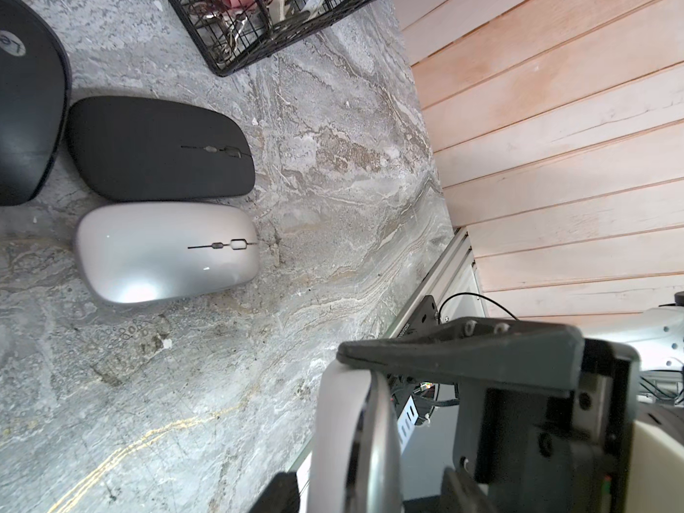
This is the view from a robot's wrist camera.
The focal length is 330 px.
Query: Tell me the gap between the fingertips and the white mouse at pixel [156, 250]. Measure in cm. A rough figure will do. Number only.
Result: 18
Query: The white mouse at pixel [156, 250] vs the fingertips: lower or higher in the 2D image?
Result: higher
